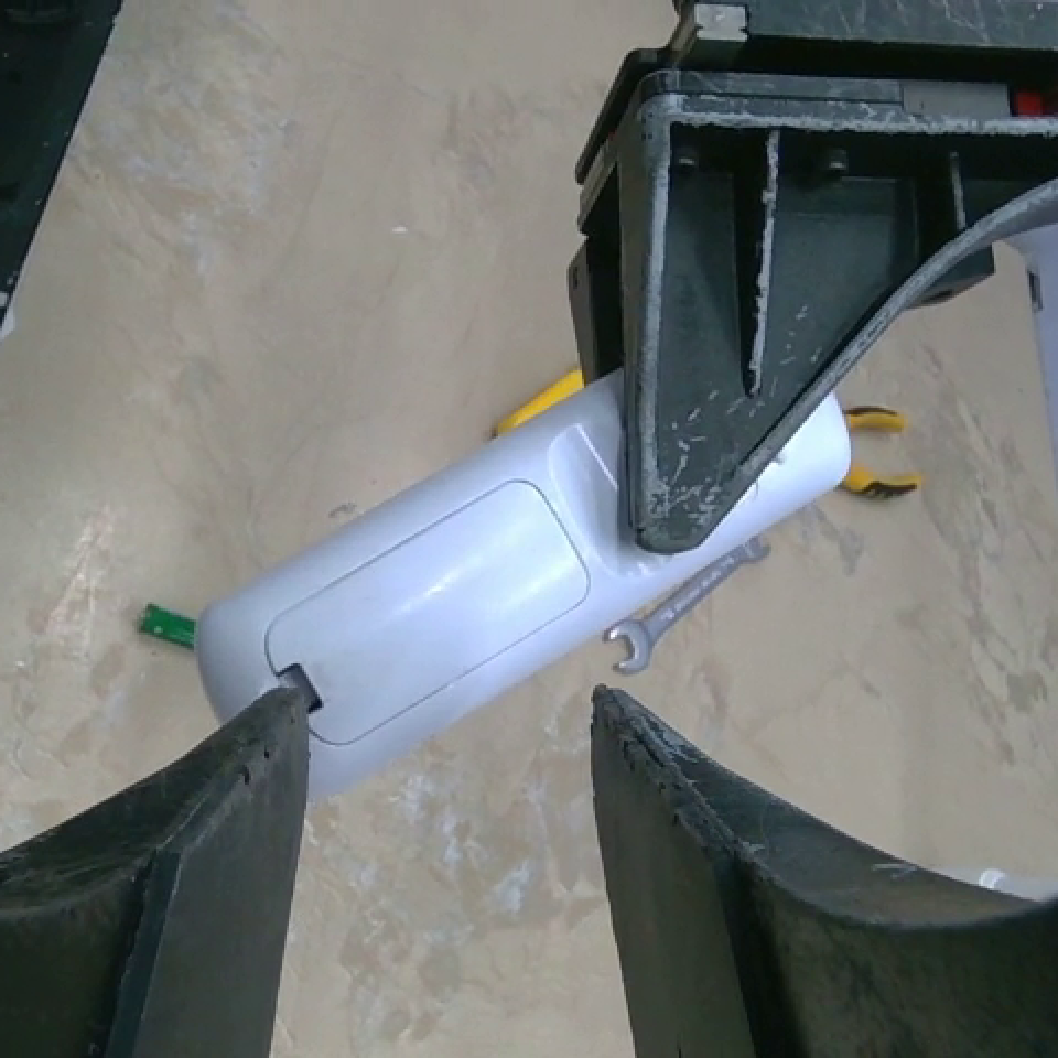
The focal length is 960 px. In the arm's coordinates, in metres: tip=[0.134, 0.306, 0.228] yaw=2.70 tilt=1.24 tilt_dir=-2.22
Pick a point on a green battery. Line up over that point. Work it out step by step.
Green battery: at (168, 627)
Spot straight below the gripper: (349, 744)
Error right in the picture ≈ 0.003 m
Error up in the picture ≈ 0.063 m
Picture right, in the arm's axes = (cos(yaw), sin(yaw)) = (cos(2.70), sin(2.70)) = (-0.904, 0.427)
Picture up, in the arm's axes = (-sin(yaw), cos(yaw)) = (-0.427, -0.904)
Move = error right × picture right + error up × picture up = 0.003 × (-0.904, 0.427) + 0.063 × (-0.427, -0.904) = (-0.030, -0.056) m
New position = tip + move = (0.134, 0.306) + (-0.030, -0.056) = (0.104, 0.250) m
Distance to move = √((-0.030)² + (-0.056)²) = 0.064 m
Lined up to begin with (within 0.02 m)? 0.064 ≥ 0.02, so no
